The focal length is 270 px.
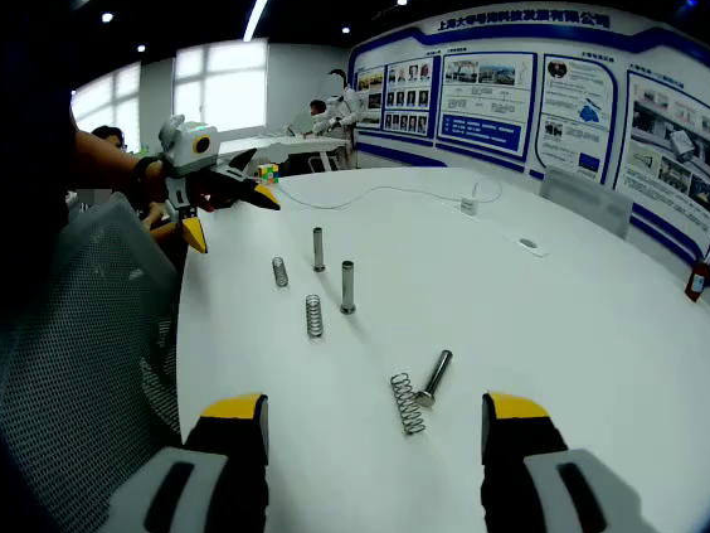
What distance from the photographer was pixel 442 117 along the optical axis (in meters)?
2.514

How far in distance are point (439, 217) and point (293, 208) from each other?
12.38 inches

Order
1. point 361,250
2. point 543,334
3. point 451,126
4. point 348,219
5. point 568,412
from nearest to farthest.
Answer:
point 568,412 < point 543,334 < point 361,250 < point 348,219 < point 451,126

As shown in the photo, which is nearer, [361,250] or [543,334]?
[543,334]

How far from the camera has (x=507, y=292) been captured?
31.1 centimetres

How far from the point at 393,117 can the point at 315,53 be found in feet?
6.837

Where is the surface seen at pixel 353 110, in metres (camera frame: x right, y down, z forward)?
(-0.046, -1.582, 2.366)

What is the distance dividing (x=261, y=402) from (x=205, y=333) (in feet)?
0.644

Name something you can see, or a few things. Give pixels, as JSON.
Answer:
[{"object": "mesh chair", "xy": [93, 338]}]

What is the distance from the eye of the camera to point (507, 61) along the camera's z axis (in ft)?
5.010

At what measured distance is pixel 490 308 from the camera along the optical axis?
285 mm

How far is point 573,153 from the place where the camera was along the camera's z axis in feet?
4.504

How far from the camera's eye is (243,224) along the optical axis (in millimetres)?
487

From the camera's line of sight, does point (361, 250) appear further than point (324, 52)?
No

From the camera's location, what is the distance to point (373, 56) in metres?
3.242

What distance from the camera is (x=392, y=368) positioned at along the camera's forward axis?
0.217 m

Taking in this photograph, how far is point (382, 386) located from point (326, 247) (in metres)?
0.249

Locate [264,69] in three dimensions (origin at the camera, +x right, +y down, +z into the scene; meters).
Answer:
(-1.562, -3.237, 3.330)
